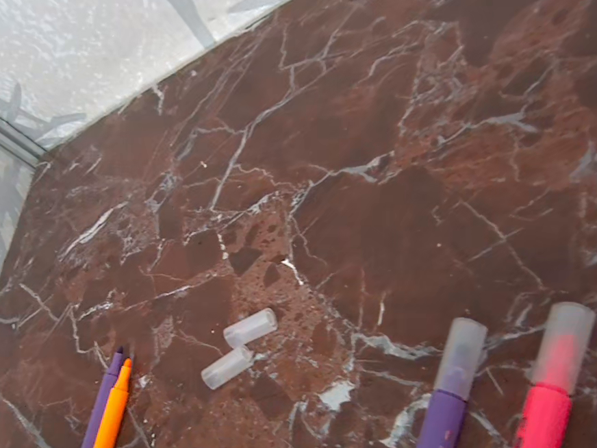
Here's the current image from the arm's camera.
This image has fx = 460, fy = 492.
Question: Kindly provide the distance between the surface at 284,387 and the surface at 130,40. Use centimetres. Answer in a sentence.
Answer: My estimate is 47.8 cm.

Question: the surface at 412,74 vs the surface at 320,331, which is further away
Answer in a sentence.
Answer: The farther one is the surface at 412,74.

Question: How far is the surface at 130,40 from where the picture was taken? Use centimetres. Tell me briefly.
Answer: 58.8 cm from the camera.

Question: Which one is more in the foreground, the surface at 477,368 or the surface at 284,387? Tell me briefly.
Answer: the surface at 477,368

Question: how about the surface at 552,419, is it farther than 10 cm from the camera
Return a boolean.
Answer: True

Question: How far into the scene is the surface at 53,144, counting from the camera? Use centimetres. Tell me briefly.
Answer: Close to 74.3 cm.

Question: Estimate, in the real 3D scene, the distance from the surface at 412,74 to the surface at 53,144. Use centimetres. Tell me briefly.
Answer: Straight line: 62.1 cm.

